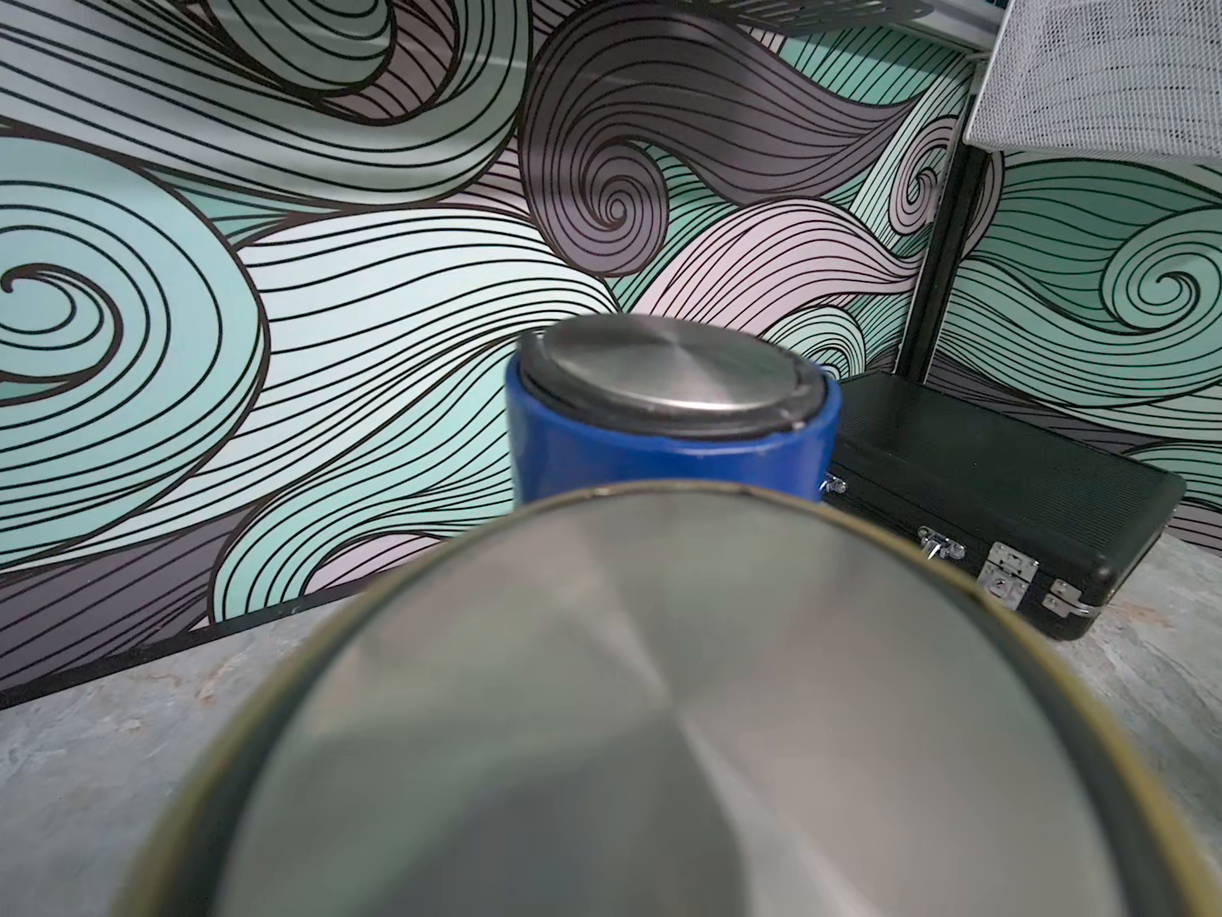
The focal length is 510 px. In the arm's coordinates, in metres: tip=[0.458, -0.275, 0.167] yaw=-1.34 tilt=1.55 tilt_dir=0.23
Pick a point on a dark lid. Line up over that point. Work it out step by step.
Dark lid: pixel (634, 374)
Spot straight below the gripper: below the picture
Offset right in the picture ≈ -0.008 m
Offset up in the picture ≈ 0.022 m
Picture right, in the arm's axes = (cos(yaw), sin(yaw)) = (cos(-1.34), sin(-1.34)) = (0.229, -0.973)
Picture up, in the arm's axes = (-sin(yaw), cos(yaw)) = (0.973, 0.229)
Move = offset right * picture right + offset up * picture up = -0.008 * (0.229, -0.973) + 0.022 * (0.973, 0.229) = (0.020, 0.013) m
New position = tip + move = (0.458, -0.275) + (0.020, 0.013) = (0.478, -0.262) m
Length of the move = sqrt(0.020^2 + 0.013^2) = 0.024 m
Lined up before moving (within 0.02 m)? 0.024 >= 0.02, so no
